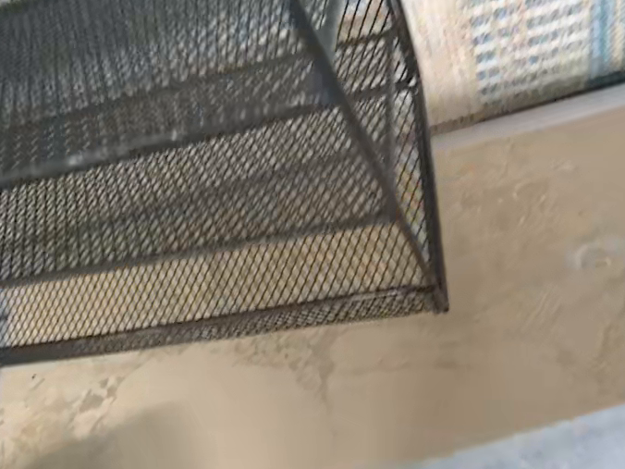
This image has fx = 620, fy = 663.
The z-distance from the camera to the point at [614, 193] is 35.6 cm.
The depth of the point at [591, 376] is 32.1 cm.
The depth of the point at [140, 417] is 40.1 cm.
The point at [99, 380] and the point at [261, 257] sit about 13.8 cm from each other.
